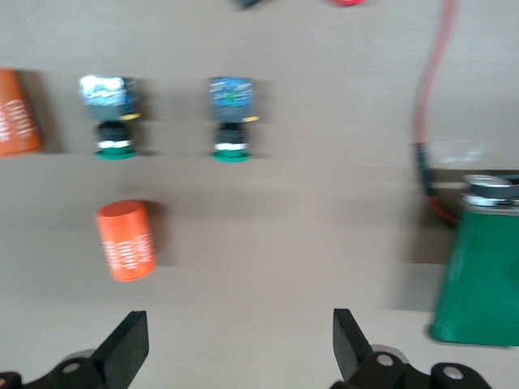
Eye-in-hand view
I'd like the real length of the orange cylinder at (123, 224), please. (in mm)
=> 88 millimeters
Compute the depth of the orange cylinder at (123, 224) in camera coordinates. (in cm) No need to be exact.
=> 33 centimeters
